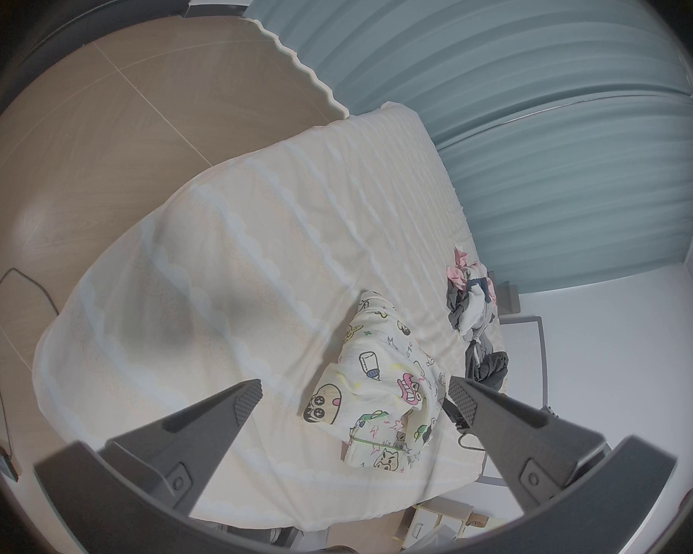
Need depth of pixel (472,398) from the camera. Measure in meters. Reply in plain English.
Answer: It's 0.069 metres away.
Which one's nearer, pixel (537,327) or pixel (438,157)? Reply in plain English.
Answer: Pixel (438,157) sits closer.
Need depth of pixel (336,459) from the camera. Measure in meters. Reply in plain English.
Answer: I'd say 0.197 metres.
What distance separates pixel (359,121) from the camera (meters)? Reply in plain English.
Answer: About 0.432 metres.
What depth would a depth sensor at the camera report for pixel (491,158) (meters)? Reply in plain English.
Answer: The camera is 0.991 metres from pixel (491,158).
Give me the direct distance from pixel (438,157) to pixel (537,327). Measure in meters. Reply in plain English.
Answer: Straight line: 1.748 metres.
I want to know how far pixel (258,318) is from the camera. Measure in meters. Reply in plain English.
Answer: 0.183 metres, roughly.
